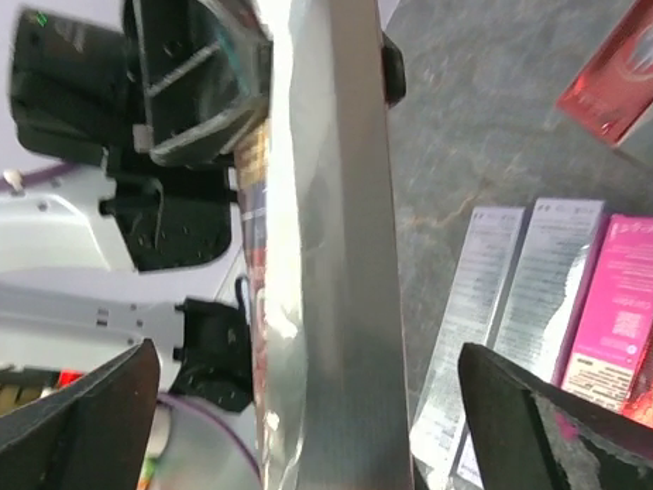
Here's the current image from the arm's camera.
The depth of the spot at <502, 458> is 11.4 cm.
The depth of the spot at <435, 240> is 45.4 cm.
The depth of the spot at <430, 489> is 38.0 cm.
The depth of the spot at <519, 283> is 32.0 cm.
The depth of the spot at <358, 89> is 13.2 cm.
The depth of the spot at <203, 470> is 72.2 cm.
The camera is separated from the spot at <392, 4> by 62.6 cm.
